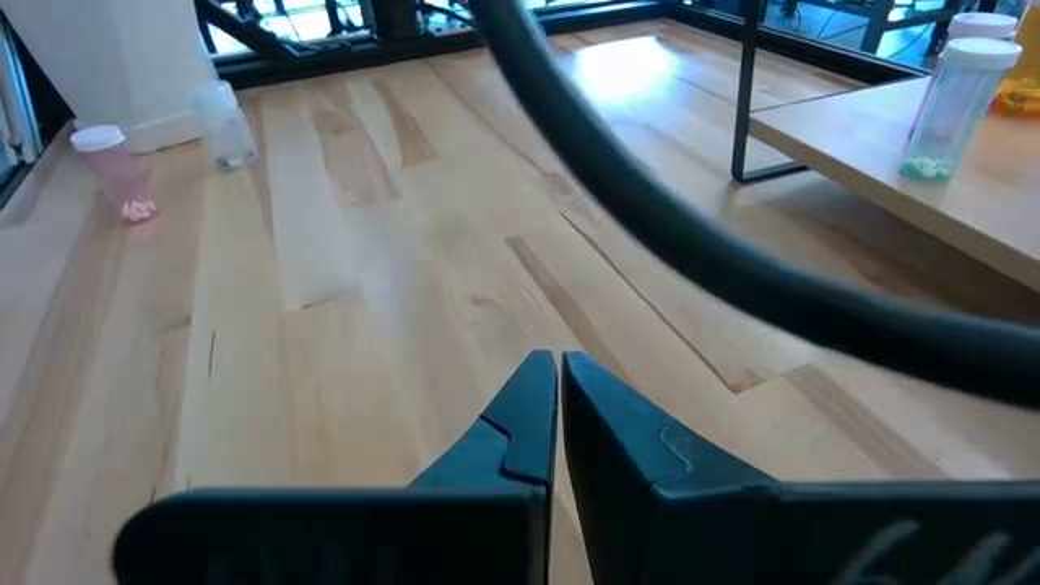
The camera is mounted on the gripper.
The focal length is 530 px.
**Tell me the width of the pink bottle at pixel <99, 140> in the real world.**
roughly 2.5 cm

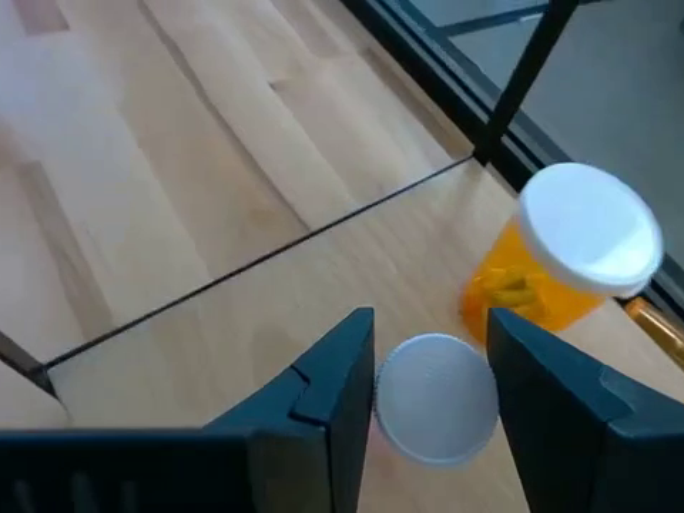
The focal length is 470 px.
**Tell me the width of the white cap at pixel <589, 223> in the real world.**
roughly 4.6 cm

